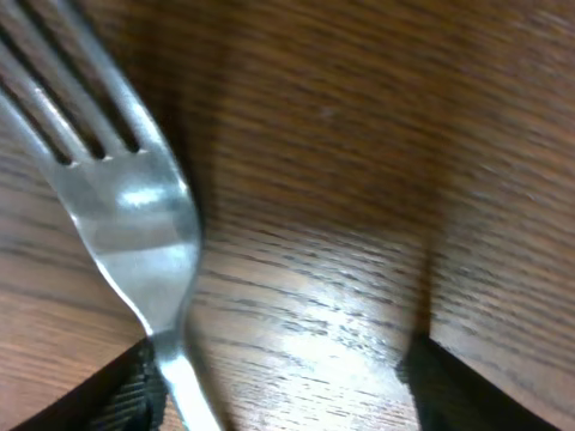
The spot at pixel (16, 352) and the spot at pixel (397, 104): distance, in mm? 109 millimetres
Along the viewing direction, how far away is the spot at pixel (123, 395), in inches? 2.8 inches
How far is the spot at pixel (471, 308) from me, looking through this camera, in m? 0.091 metres
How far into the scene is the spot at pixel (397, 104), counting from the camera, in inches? 2.8 inches
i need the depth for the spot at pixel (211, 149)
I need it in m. 0.076 metres
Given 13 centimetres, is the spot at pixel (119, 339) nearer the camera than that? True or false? true
